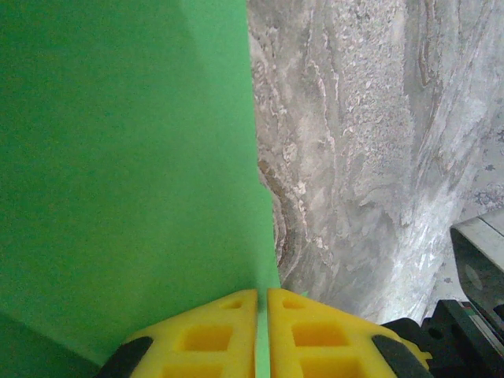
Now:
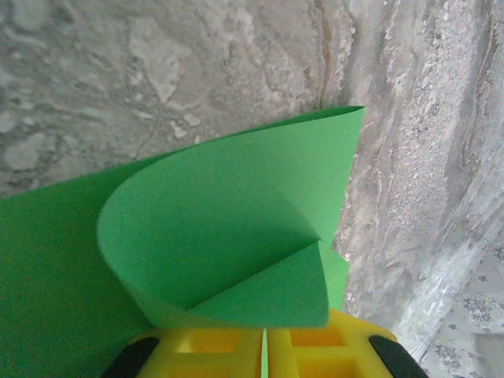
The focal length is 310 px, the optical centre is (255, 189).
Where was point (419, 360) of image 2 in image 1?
[421, 319]
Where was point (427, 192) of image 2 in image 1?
[388, 111]
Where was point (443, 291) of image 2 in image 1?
[431, 242]
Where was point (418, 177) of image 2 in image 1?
[372, 87]
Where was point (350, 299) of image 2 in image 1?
[321, 247]
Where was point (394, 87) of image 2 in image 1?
out of view
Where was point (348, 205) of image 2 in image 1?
[282, 108]
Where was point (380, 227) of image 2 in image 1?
[338, 150]
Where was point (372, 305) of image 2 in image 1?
[353, 255]
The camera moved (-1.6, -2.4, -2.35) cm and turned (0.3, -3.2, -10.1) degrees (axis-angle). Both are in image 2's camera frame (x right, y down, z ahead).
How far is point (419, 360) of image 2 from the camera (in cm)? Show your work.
Same point in image 1: (421, 319)
Lens distortion: small
With the camera's turn undone = (421, 319) rotated by (-0.3, 3.2, 10.1) degrees = (418, 354)
Disparity in y = 354 - 360 = -6 px, too small to triangulate
Estimated depth ~ 60.0 cm
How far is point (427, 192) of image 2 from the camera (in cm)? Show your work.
Same point in image 1: (388, 111)
Lens distortion: small
With the camera's turn undone = (388, 111) rotated by (-0.3, 3.2, 10.1) degrees = (421, 137)
Disparity in y = 137 - 192 = -55 px
Pixels from centre = 137 - 189 = -52 px
Depth = (focal length * move down - pixels from centre * move ahead) / disparity = (310 * (-2.4) - (-52) * (-2.35)) / (-55) = (-744 - 122.2) / (-55) = -866.2 / (-55) = 15.7 cm
